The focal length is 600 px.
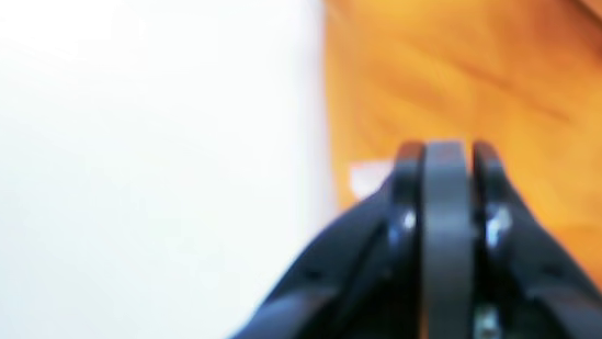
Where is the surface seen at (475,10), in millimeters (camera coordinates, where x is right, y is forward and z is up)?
(74, 247, 67)

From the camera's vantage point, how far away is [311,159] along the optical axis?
0.288 m

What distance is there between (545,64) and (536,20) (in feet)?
0.061

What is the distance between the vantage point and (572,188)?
226 millimetres

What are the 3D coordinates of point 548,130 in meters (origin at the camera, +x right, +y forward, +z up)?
(0.102, 0.234, 0.017)

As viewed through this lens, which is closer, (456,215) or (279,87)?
(456,215)

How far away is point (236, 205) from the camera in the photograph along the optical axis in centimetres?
30.0

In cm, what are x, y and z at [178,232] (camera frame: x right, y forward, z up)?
(-5.7, 31.2, -3.1)

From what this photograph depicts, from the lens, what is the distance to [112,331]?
32.3 cm

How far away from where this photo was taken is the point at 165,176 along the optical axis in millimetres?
320

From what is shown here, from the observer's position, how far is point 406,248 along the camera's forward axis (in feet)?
0.317

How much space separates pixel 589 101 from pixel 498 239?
16.9 centimetres

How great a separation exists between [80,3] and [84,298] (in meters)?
0.153

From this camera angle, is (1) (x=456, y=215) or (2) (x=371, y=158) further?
(2) (x=371, y=158)

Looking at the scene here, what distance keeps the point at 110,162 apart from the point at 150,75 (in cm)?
5.0

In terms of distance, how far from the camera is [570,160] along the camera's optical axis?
0.229 m

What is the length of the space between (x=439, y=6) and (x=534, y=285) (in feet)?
0.639

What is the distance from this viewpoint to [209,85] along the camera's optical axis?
0.314 metres

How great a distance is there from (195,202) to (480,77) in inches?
5.93

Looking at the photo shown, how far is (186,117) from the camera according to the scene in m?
0.318
